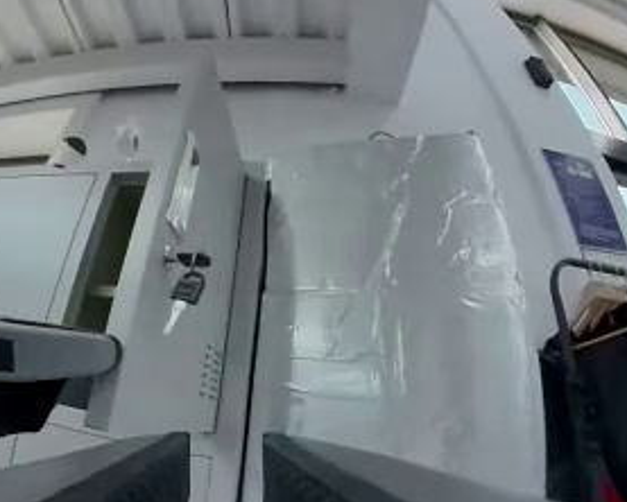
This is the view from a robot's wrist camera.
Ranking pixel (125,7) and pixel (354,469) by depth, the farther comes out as pixel (125,7).
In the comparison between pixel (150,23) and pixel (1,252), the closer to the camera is pixel (1,252).
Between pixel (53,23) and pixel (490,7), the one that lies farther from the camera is pixel (490,7).
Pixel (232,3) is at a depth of 48.4 inches.
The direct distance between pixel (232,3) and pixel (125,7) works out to 18.5 inches.
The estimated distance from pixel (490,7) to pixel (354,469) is 115.7 inches.
